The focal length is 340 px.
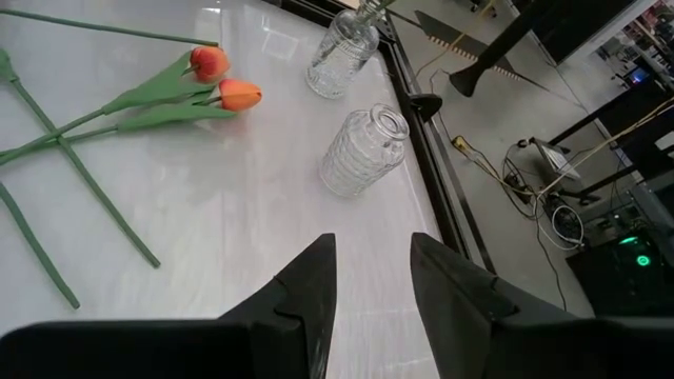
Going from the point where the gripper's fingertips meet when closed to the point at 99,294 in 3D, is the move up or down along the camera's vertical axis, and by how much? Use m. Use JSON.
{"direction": "down", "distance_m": 0.052}

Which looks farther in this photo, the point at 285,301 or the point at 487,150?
the point at 487,150

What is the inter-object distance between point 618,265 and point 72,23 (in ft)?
9.17

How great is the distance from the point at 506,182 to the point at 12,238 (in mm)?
2680

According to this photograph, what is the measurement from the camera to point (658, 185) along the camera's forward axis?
223.8 centimetres

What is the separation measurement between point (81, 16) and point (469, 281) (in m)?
0.44

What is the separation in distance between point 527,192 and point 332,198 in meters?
2.54

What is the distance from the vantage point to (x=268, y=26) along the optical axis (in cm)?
49.5

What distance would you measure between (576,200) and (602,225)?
0.34m

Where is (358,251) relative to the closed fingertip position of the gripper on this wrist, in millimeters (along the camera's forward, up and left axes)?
(255, -46, -6)

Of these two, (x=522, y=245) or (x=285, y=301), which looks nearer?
(x=285, y=301)

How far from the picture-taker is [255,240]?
12.19 inches

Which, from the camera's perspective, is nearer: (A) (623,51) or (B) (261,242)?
(B) (261,242)

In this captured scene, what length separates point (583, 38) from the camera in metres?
4.65

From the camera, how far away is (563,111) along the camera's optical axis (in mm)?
4102

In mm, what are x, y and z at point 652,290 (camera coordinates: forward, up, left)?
(2000, -590, -1838)

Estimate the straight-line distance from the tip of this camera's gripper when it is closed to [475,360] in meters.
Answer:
0.05

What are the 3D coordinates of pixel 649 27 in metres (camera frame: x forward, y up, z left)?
(4.486, 2.171, -4.072)

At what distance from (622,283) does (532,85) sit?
2.72 meters

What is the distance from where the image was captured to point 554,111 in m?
3.91

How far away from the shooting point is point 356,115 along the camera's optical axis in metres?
0.35

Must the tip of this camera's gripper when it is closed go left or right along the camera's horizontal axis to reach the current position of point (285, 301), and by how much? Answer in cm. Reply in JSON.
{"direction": "left", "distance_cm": 2.1}

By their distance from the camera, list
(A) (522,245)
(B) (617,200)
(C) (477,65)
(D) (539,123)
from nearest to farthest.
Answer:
(A) (522,245), (B) (617,200), (C) (477,65), (D) (539,123)

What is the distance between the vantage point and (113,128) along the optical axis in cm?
29.3

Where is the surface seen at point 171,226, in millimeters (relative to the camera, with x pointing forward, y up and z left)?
(278, -30, 141)

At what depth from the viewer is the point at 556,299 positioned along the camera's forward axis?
2.03 m

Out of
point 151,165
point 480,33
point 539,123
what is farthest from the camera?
point 480,33
